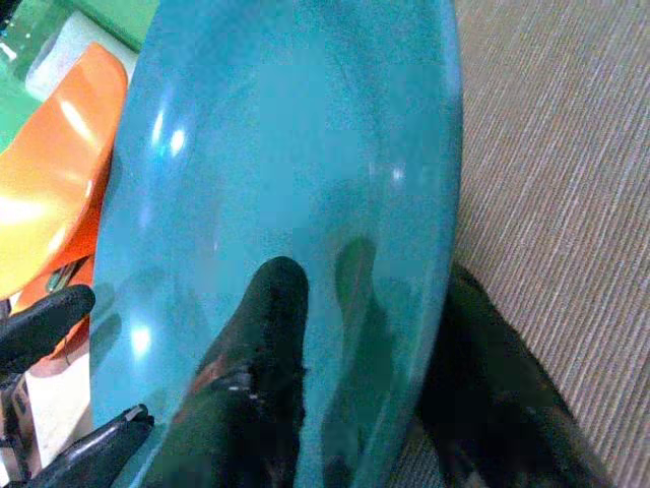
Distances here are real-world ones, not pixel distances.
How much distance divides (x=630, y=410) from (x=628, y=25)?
0.317 ft

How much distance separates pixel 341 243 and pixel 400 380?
0.06 m

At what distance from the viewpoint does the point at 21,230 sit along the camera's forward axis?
0.33 meters

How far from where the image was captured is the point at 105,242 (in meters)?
0.23

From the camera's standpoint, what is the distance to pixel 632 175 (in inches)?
3.67

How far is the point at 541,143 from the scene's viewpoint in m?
0.11

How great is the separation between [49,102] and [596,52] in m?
0.37

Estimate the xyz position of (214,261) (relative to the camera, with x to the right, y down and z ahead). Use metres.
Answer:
(-0.046, 0.009, 0.171)

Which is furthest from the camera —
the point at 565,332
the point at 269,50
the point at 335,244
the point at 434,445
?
the point at 269,50

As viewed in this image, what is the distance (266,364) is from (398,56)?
2.38 inches

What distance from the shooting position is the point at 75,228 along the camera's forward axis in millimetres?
211

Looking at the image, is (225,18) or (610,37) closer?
(610,37)

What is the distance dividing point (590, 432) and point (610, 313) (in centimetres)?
2.4

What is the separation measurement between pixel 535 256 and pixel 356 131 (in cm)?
5.5

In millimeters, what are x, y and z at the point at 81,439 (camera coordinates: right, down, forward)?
(-92, 75, 155)

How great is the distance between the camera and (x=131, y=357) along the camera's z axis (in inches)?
7.74

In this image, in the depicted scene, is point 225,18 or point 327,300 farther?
point 225,18

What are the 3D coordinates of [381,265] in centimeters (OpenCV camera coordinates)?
(1.1, 0.5, 7.8)

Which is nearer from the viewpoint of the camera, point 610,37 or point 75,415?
point 610,37

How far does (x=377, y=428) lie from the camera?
0.06 meters

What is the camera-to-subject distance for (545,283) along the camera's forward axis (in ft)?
0.31

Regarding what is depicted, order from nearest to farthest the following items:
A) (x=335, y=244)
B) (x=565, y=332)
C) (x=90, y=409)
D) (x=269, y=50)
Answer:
(x=565, y=332), (x=335, y=244), (x=269, y=50), (x=90, y=409)

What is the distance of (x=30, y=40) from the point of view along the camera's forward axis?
394mm
